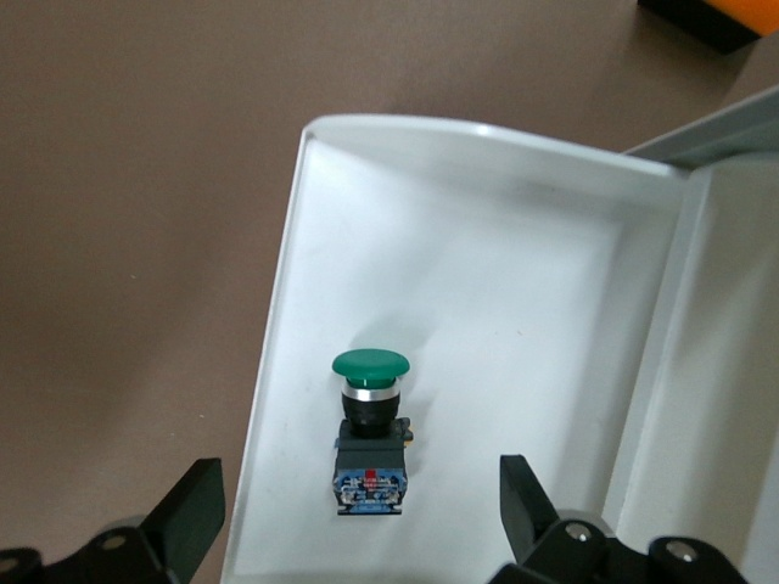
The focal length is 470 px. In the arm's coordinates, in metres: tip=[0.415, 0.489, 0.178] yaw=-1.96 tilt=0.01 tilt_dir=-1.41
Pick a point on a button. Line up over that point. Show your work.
Button: at (369, 421)
Spot straight below the gripper: (367, 405)
Error right in the image ≈ 0.000 m
Error up in the image ≈ -0.009 m
Image right, in the arm's axes = (cos(yaw), sin(yaw)) = (cos(-1.96), sin(-1.96)) = (-0.379, -0.925)
Image up, in the arm's axes = (-sin(yaw), cos(yaw)) = (0.925, -0.379)
Move = error right · image right + error up · image up = 0.000 · (-0.379, -0.925) + (-0.009) · (0.925, -0.379) = (-0.008, 0.003) m
Target = tip + move = (0.415, 0.489) + (-0.008, 0.003) = (0.407, 0.492) m
Length of the move = √((-0.008)² + 0.003²) = 0.009 m
Lined up before moving (within 0.02 m)? 0.009 < 0.02, so yes
